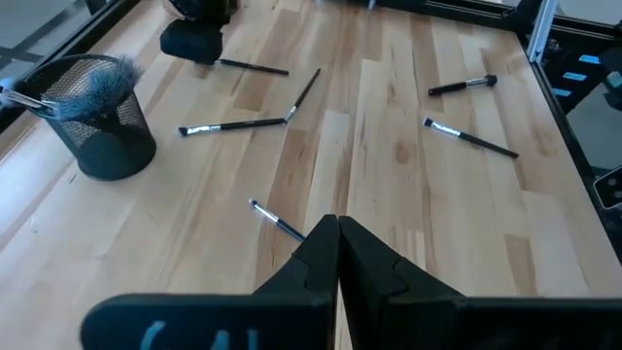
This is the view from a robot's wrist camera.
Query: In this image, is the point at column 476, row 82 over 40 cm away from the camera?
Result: yes
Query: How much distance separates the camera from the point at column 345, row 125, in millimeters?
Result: 431
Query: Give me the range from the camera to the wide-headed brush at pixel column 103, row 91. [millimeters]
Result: 251
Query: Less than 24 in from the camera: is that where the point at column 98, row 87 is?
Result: yes
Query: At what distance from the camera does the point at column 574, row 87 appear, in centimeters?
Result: 72.6
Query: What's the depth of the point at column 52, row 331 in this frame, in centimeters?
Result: 25.2
